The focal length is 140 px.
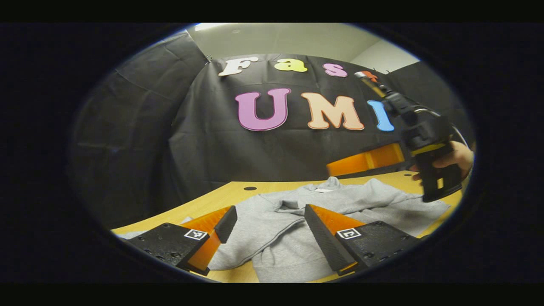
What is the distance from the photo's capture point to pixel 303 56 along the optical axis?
0.702 m

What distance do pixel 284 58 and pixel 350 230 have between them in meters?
1.043

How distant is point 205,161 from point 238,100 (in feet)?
1.399

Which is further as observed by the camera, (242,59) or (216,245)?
(242,59)

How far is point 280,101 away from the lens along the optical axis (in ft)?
2.243

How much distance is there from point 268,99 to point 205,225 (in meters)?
0.737

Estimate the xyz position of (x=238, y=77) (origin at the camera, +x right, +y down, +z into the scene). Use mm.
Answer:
(-210, -550, 694)

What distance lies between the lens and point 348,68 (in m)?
0.653

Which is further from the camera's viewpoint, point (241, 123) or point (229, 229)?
point (241, 123)

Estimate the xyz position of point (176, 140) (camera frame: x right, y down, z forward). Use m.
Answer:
(-0.584, -0.111, 0.673)

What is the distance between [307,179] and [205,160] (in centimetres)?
56.3

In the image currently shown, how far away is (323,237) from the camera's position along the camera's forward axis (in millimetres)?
81

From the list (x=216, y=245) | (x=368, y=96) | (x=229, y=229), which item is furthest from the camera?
(x=368, y=96)

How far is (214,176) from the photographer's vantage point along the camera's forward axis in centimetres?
69.4

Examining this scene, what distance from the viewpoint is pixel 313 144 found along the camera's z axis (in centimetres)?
68.2

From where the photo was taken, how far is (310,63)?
27.41 inches

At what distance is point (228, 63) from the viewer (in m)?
0.698
